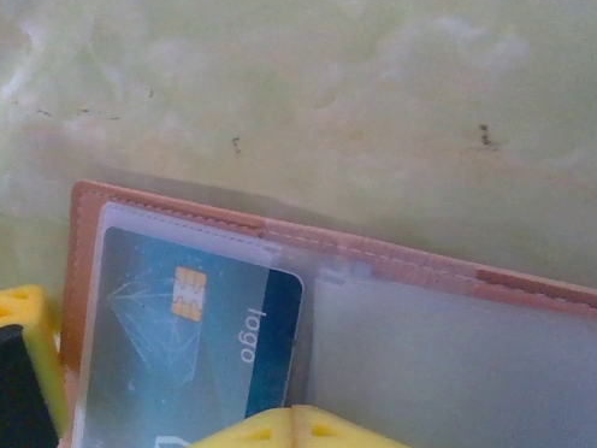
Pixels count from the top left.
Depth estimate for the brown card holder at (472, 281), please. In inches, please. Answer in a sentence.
From the viewpoint of this photo, the brown card holder at (472, 281) is 3.4 in away.
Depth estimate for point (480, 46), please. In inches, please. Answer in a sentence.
From the viewpoint of this photo, point (480, 46) is 3.4 in away.
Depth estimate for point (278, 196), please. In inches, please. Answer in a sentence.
From the viewpoint of this photo, point (278, 196) is 4.1 in away.
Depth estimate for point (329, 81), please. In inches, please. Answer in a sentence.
From the viewpoint of this photo, point (329, 81) is 3.9 in away.
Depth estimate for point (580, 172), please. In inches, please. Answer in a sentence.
From the viewpoint of this photo, point (580, 172) is 3.2 in away.
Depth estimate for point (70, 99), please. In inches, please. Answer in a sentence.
From the viewpoint of this photo, point (70, 99) is 5.1 in away.
